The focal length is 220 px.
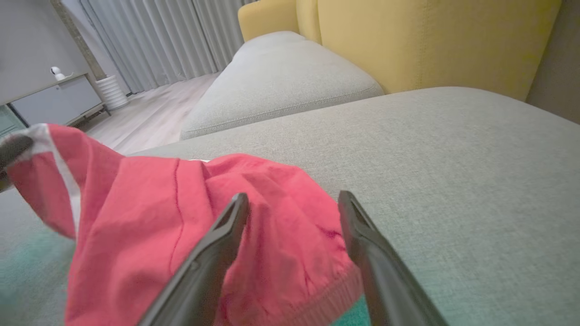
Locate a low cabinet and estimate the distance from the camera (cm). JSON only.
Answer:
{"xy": [59, 102], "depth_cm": 196.2}

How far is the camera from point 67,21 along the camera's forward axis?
2.36 m

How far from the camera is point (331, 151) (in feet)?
0.83

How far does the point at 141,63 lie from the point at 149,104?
124.2 cm

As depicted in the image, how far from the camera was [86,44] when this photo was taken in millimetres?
2551

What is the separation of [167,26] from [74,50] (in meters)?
1.16

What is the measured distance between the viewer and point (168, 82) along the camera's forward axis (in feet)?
11.20

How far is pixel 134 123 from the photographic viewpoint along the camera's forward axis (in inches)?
80.22

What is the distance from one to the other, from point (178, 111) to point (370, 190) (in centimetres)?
224.5

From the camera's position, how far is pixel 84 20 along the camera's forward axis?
107.08 inches

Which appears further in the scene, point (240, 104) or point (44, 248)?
point (240, 104)

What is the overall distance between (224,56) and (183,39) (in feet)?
1.92

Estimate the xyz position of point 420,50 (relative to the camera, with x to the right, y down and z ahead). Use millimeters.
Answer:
(270, -270, 453)

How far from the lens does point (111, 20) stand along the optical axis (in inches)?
113.37

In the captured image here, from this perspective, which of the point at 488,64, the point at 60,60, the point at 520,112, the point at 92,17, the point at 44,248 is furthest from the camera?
the point at 92,17

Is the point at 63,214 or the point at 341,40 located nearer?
the point at 63,214

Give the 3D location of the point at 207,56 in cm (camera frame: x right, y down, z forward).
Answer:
(-122.6, -184.7, 326.7)

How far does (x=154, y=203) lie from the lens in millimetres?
141
